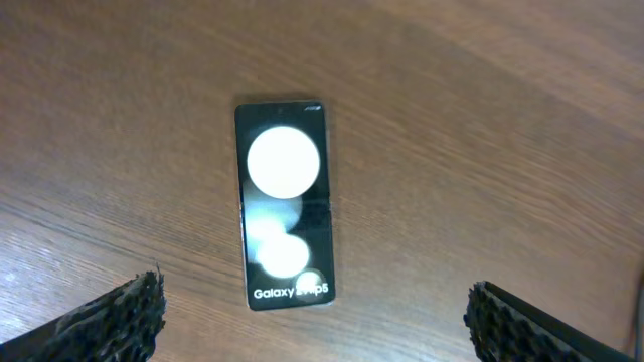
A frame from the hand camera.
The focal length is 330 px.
Input: Please report the distance between the lens and point column 173, row 333. I need it in centimeters. No need to be exact. Say it as you would aloud.
Output: Twenty-six centimetres.
Input: Give me the range from the camera to point column 26, row 184. I need it in centimeters. No need to be exact. Say it as you would aloud.
Output: Twenty-five centimetres.
Input: Can you tell how far point column 456, row 103 is from the camera? I need it in centimeters. No need to be exact. Say it as you would aloud.
Output: Twenty-nine centimetres.
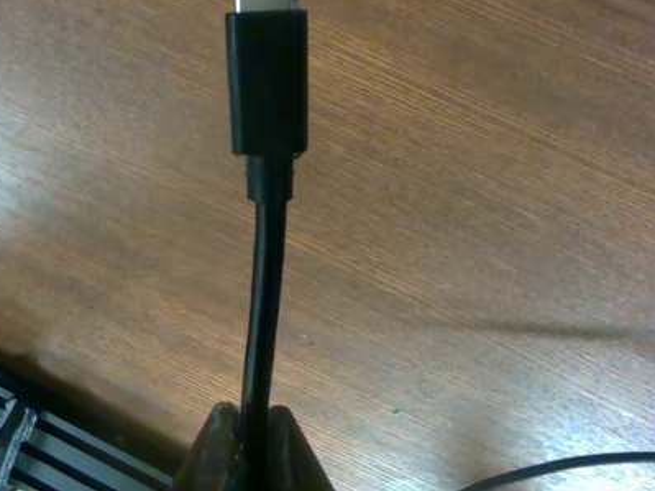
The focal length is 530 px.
Input: Please report the distance between the lens and point column 342, row 261. I need it in centimeters. No need to be exact. Say it as you would aloud.
Output: Thirty centimetres.
Input: Give me the range from the camera to point column 96, row 209. I need it in centimeters. No need to be exact. Say it as you would aloud.
Output: Thirty centimetres.
Input: Can you tell how far point column 545, row 398 is from the camera? I need it in centimeters. No need to be exact. Say it as you would aloud.
Output: Thirty-one centimetres.
